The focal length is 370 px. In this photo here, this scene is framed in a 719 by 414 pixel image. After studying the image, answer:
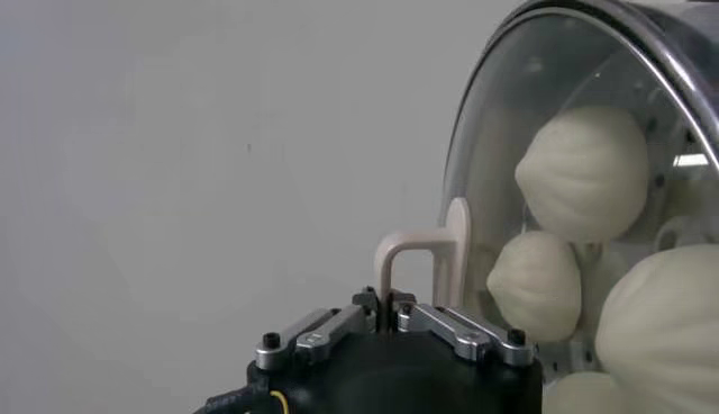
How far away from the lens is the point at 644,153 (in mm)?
181

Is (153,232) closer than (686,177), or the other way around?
(686,177)

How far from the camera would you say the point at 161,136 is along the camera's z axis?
1.700 ft

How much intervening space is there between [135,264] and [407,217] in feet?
1.296

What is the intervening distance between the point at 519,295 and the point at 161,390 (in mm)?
531

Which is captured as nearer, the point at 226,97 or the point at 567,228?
the point at 567,228

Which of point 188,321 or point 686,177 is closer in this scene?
point 686,177

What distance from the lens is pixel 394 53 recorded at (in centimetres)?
50.6

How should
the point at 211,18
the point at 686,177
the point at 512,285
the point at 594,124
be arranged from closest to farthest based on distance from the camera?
the point at 686,177 < the point at 594,124 < the point at 512,285 < the point at 211,18

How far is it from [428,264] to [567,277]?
11.43 inches

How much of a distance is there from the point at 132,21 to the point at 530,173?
0.571 m

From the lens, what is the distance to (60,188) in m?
0.523

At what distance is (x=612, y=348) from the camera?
0.429ft

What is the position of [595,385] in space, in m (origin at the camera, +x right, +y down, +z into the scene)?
(0.120, 0.090, 0.188)

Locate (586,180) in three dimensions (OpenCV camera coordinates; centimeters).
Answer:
(11.4, -1.5, 18.6)

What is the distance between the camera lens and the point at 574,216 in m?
0.196

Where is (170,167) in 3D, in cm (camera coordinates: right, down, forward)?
(-27.3, -6.1, 52.0)

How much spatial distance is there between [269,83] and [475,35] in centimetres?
29.3

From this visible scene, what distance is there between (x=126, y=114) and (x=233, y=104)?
154 millimetres

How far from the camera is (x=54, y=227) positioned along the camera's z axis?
0.526 meters

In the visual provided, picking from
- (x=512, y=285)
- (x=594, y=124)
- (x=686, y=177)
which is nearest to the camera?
(x=686, y=177)

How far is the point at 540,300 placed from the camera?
0.239 m

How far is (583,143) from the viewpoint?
0.188 m
